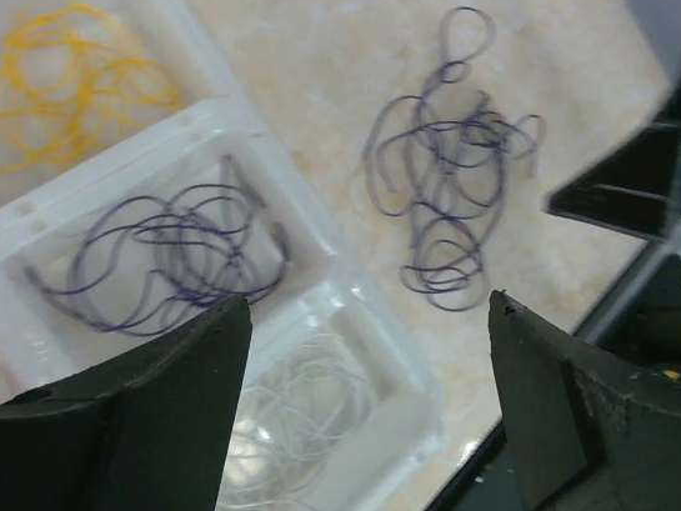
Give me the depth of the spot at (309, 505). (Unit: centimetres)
31.2 cm

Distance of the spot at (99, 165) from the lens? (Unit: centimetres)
25.1 cm

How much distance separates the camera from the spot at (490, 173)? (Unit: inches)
17.1 in

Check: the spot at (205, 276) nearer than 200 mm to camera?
no

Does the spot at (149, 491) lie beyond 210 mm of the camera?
no

